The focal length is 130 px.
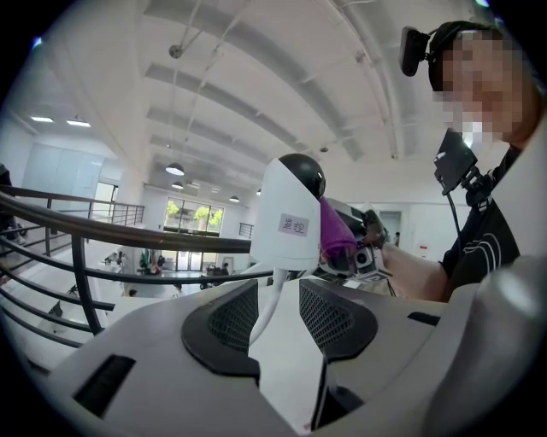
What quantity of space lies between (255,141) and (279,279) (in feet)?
15.85

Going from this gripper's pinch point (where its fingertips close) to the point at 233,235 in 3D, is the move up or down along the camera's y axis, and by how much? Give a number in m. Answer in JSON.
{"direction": "down", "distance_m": 1.096}

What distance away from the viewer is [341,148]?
10.593 feet

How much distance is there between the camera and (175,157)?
178.85 inches

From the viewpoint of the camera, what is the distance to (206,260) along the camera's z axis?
7500 mm

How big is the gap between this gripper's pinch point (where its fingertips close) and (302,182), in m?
0.09

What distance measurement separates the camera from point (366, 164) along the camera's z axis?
11.589ft

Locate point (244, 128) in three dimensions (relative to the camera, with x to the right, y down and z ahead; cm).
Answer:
(-105.5, -272.1, 341.0)

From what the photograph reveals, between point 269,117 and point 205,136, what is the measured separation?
2226 millimetres

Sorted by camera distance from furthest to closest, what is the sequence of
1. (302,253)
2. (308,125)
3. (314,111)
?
(308,125)
(314,111)
(302,253)

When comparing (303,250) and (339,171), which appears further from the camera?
(339,171)

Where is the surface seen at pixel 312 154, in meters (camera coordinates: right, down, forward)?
(1.215, -2.277, 4.338)

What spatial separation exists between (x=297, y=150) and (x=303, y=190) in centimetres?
454.7

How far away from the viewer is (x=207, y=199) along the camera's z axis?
6.51 m

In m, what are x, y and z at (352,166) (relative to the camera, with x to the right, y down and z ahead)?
(2.493, -1.753, 3.869)

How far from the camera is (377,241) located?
0.19 m

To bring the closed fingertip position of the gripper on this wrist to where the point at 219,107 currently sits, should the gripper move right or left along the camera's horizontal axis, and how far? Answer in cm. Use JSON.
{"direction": "left", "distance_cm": 154.4}

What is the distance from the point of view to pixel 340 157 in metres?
4.00

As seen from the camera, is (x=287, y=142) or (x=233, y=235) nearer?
(x=287, y=142)

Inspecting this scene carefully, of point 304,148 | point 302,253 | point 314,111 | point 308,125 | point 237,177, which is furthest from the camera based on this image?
point 237,177

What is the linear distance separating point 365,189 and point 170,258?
9.54 metres

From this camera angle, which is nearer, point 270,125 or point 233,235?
point 270,125

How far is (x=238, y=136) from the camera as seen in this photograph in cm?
388.1

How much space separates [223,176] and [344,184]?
576.4cm

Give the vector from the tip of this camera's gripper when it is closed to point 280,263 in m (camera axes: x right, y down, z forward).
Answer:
(-0.006, -0.013, 0.000)

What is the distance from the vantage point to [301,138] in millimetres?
3618

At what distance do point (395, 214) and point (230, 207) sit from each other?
850.0cm
